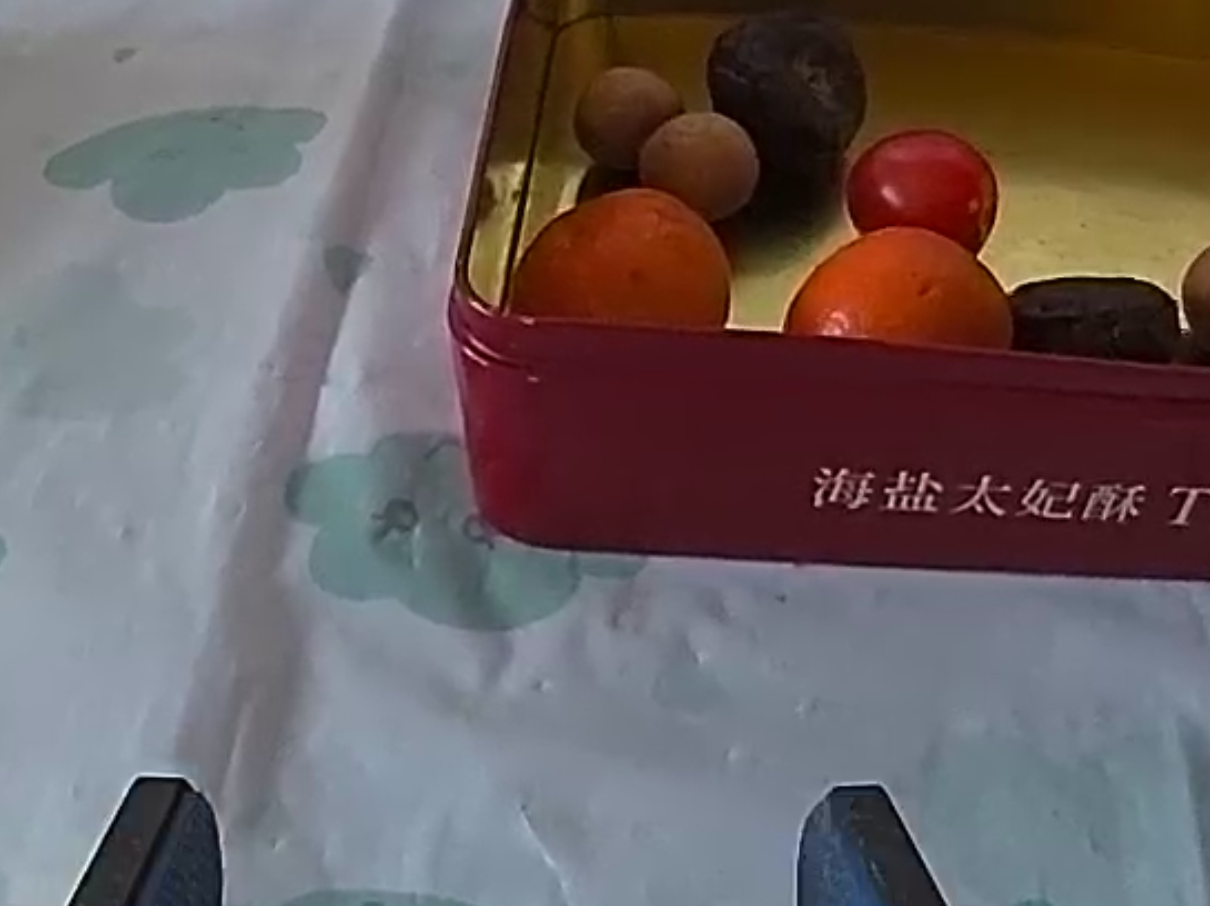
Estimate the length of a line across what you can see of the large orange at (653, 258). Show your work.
Physical size ≈ 3.6 cm
Endpoints: (524, 246), (727, 265)
Size in the image = sqrt((727 - 524)^2 + (265 - 246)^2) = 204 px
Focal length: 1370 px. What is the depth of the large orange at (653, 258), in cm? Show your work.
Depth = focal length * physical size / size in the image = 1370 * 3.6 / 204 = 24.2 cm
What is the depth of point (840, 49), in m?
0.29
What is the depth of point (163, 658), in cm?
22.5
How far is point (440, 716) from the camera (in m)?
0.22
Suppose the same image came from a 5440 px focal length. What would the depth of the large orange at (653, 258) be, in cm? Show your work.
Depth = focal length * physical size / size in the image = 5440 * 3.6 / 204 = 96.0 cm
